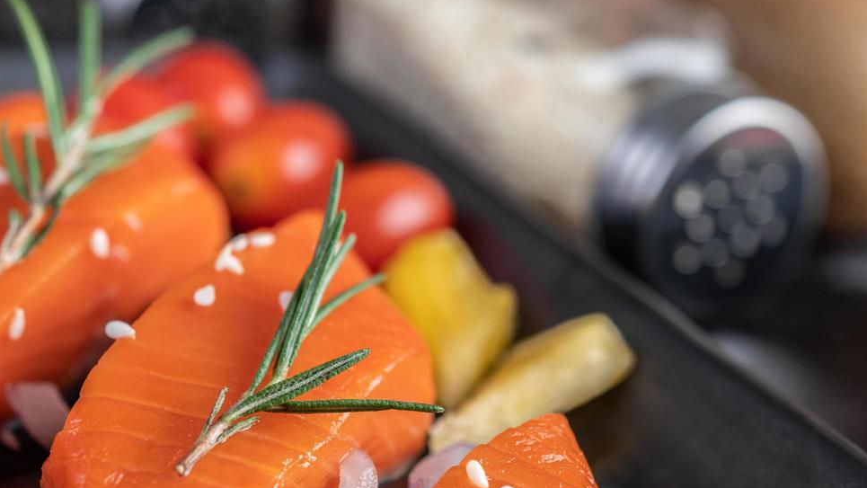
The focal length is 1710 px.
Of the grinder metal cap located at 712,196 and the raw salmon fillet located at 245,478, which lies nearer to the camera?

The raw salmon fillet, by the look of it.

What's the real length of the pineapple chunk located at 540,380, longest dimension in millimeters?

My estimate is 34 mm.

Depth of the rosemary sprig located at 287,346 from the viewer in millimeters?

That's 234 mm.

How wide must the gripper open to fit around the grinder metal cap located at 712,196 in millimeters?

That'd be about 43 mm.

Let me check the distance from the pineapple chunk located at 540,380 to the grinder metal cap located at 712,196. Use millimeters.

About 69 mm apart.

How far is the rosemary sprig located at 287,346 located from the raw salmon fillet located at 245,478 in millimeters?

Estimated: 20 mm.

